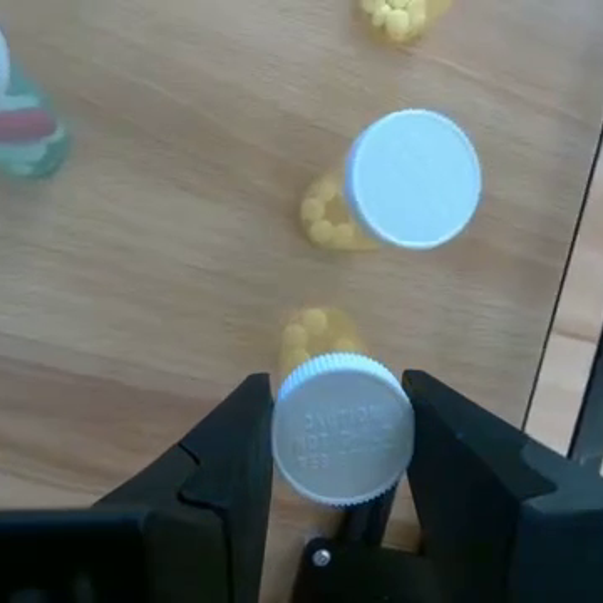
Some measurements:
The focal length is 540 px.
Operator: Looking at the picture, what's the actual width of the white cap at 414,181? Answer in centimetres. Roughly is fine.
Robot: 3 cm
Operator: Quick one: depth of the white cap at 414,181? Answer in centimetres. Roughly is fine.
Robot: 10 cm
